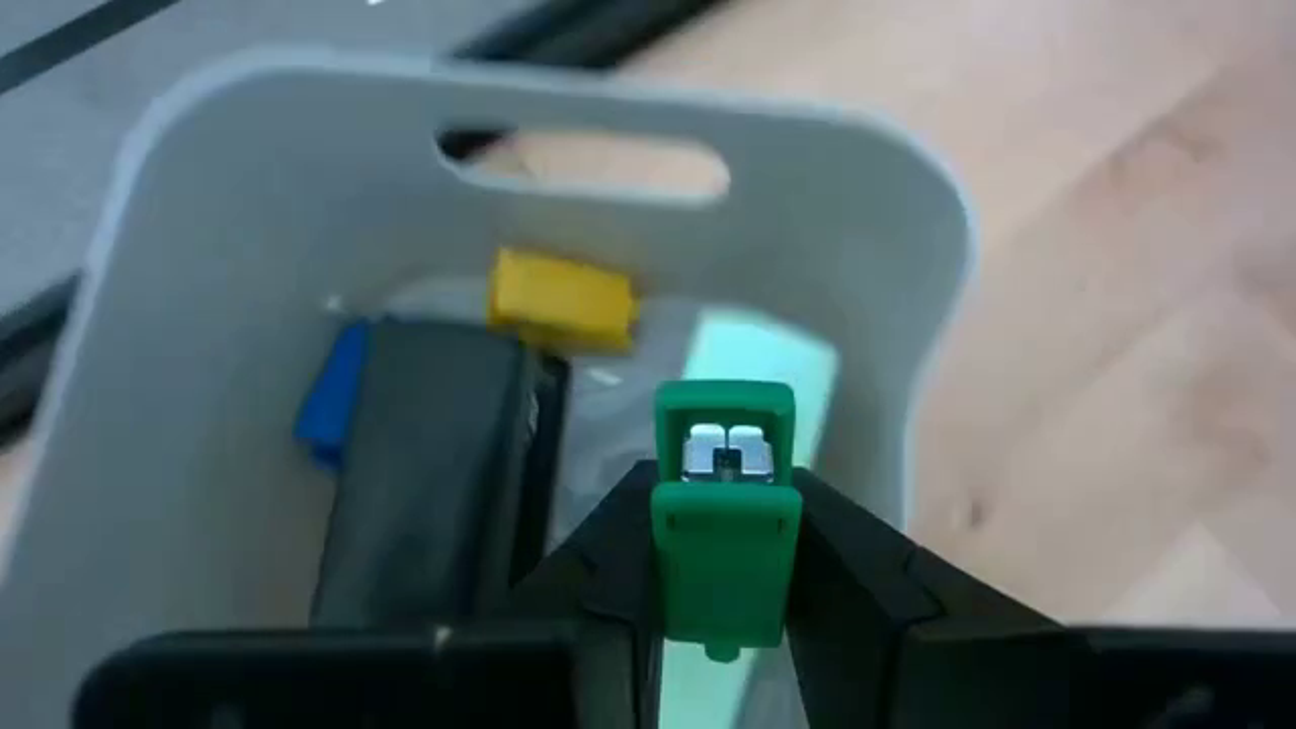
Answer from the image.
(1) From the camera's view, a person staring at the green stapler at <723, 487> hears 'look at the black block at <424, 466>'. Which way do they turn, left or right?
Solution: left
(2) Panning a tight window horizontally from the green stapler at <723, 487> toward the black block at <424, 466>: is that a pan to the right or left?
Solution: left
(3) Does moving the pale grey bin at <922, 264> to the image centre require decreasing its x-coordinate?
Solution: yes
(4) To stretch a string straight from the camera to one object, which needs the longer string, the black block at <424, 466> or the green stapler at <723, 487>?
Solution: the black block
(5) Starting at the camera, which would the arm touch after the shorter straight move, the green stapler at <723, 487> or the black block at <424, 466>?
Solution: the green stapler
